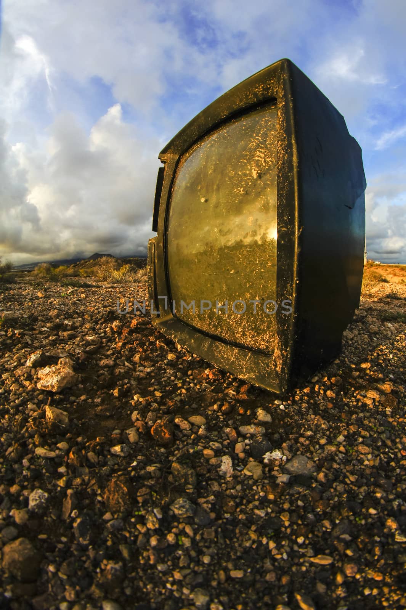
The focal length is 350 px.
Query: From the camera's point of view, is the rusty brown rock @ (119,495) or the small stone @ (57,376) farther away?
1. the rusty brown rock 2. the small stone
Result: 2
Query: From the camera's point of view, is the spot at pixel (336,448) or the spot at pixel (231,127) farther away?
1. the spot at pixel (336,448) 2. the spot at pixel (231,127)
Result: 2
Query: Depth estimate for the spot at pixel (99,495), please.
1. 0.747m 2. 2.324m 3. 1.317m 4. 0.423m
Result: 4
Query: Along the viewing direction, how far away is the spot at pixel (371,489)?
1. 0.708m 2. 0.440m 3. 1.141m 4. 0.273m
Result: 2
